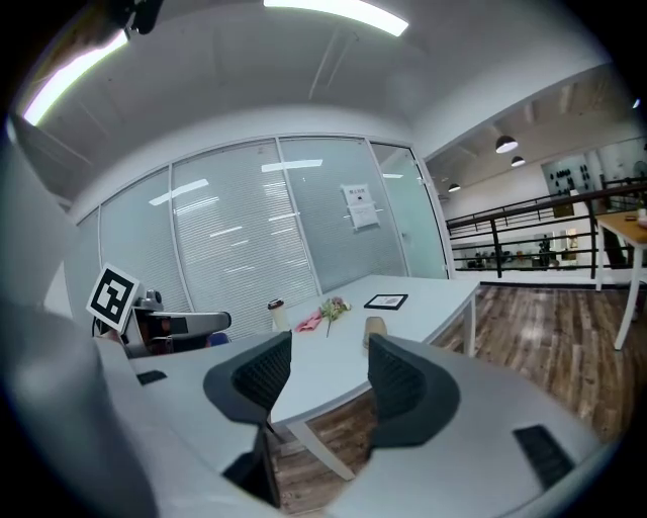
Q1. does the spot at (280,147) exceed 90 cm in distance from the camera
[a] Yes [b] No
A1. [a] Yes

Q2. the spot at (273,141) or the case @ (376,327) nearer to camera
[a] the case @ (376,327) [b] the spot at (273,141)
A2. [a] the case @ (376,327)

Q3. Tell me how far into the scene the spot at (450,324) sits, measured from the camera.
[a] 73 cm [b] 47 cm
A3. [b] 47 cm

